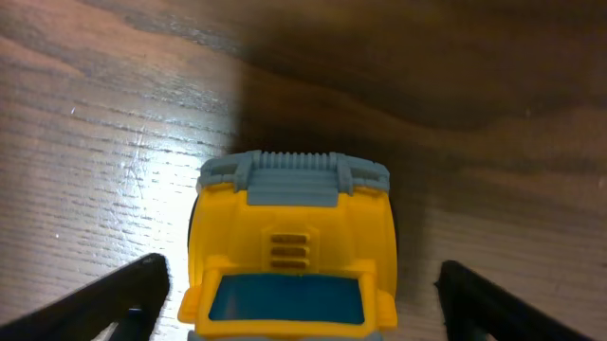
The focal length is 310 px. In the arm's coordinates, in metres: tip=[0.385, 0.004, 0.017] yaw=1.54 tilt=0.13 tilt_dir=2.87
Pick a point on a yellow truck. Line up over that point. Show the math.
Yellow truck: pixel (291, 235)
Where the gripper would land: (298, 234)
Offset right in the image ≈ -0.002 m
Offset up in the image ≈ 0.024 m
Image right, in the arm's axes = (cos(yaw), sin(yaw)) = (cos(1.54), sin(1.54)) = (0.031, 1.000)
Image up, in the arm's axes = (-sin(yaw), cos(yaw)) = (-1.000, 0.031)
Move = offset right * image right + offset up * image up = -0.002 * (0.031, 1.000) + 0.024 * (-1.000, 0.031) = (-0.024, -0.001) m
New position = tip + move = (0.385, 0.004) + (-0.024, -0.001) = (0.361, 0.003) m
Distance to move = sqrt((-0.024)^2 + (-0.001)^2) = 0.024 m
Lined up before moving (within 0.02 m)? 0.024 >= 0.02, so no
